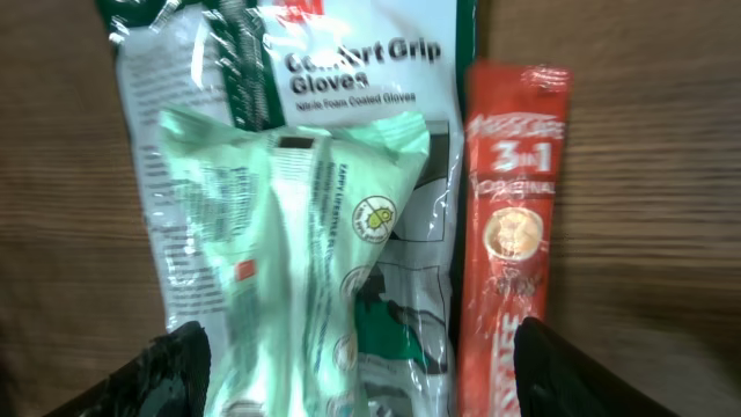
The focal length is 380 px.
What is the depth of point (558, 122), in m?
0.112
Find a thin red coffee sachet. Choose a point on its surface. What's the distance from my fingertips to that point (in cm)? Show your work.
Where the fingertips would meet: at (367, 342), depth ≈ 9.5 cm
Thin red coffee sachet: at (518, 94), depth ≈ 11.3 cm
Forward = object depth - fingertip depth = 11.3 - 9.5 = 1.8 cm
Right of the fingertips ≈ 4.5 cm
Down from the fingertips ≈ -6.9 cm
Distance = sqrt(forward^2 + right^2 + down^2) = sqrt(1.8^2 + 4.5^2 + (-6.9)^2) = 8.4 cm
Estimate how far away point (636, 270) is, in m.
0.122
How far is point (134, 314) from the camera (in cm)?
19.1
